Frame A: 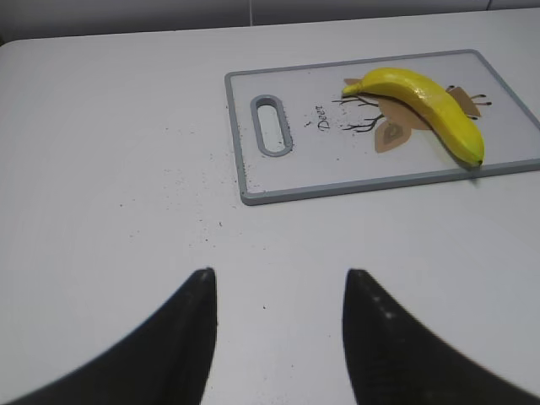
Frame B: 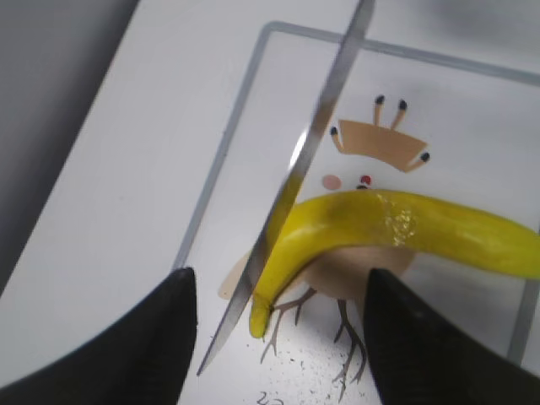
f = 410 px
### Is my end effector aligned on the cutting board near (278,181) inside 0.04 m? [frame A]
no

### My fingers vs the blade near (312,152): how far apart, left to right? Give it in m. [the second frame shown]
right: 0.025

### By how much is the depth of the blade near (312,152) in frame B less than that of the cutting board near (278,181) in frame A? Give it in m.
0.149

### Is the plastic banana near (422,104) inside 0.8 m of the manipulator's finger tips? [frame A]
yes

